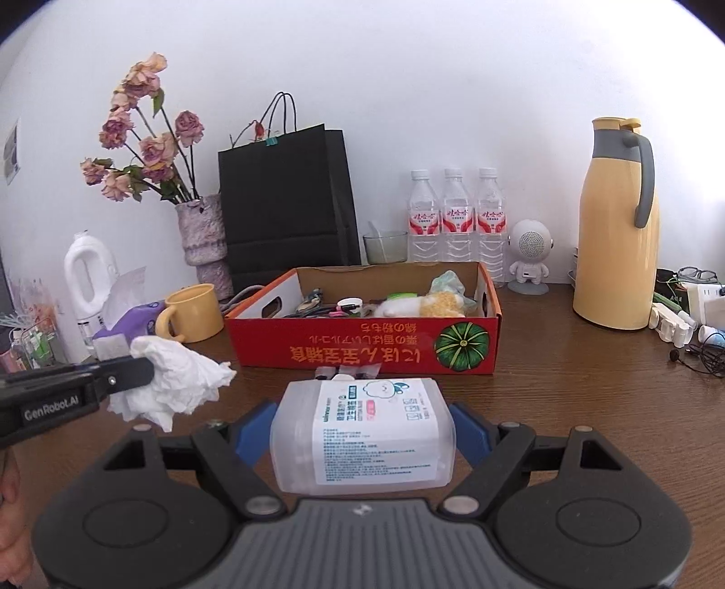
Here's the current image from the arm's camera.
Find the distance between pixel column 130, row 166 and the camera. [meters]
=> Approximately 0.577 m.
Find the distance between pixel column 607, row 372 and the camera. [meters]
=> Approximately 0.319 m.
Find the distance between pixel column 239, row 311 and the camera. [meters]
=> Approximately 0.433 m.
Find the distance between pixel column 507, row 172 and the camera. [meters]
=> Approximately 0.553 m.
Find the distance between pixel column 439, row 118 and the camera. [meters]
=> Approximately 0.544 m.
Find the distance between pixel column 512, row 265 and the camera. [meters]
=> Approximately 0.590 m.
